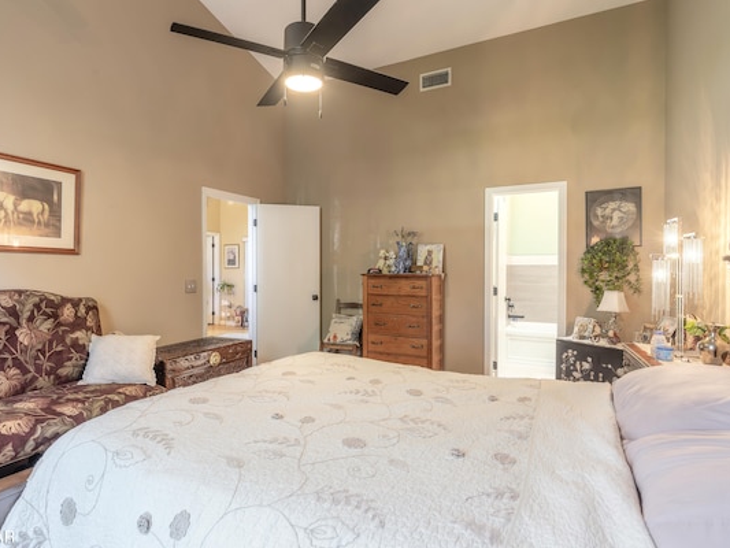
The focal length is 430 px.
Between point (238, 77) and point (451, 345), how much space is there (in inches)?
145

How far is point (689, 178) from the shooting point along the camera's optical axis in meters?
3.12

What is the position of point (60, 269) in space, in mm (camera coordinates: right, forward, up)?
(-2200, 2968, 35)

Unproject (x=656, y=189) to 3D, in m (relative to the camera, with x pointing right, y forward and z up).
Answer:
(2.49, 3.78, 0.72)

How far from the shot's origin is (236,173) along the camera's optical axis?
456 centimetres

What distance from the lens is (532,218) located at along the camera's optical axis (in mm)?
6027

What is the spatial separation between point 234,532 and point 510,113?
4324mm

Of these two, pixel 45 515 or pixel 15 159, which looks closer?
pixel 45 515

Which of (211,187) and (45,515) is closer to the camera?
(45,515)

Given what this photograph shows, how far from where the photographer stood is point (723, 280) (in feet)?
8.10

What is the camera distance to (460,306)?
453 cm

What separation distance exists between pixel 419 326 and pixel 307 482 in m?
3.30

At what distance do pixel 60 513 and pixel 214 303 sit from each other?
26.2ft

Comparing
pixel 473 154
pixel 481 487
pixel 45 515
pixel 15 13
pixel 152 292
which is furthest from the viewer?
pixel 473 154

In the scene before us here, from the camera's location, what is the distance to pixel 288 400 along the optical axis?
1.71 metres

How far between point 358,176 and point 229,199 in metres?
1.51

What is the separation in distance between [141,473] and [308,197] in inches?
174

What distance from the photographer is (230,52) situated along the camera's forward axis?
4.36 metres

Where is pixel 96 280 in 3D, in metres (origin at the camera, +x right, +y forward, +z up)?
(-2.09, 3.20, -0.05)

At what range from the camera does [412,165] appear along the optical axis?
15.5 ft

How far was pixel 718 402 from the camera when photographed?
123 cm

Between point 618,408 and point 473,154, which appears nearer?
point 618,408

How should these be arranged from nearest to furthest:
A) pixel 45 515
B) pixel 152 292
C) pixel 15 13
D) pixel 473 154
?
pixel 45 515 → pixel 15 13 → pixel 152 292 → pixel 473 154
